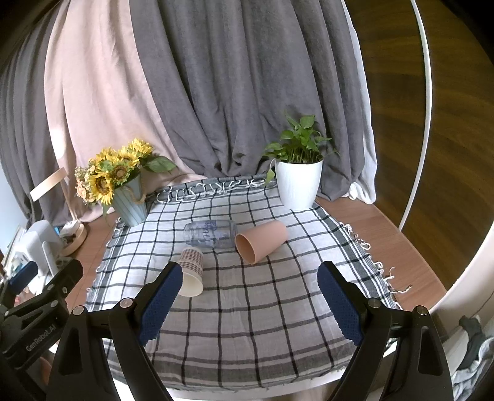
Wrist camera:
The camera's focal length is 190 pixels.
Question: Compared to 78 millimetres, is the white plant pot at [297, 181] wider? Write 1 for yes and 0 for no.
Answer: 1

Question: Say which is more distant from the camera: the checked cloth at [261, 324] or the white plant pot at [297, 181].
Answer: The white plant pot is deeper.

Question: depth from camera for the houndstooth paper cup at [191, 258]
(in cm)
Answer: Around 36.9 centimetres.

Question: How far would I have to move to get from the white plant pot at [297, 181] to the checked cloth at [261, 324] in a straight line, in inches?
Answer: I get 14.4 inches.

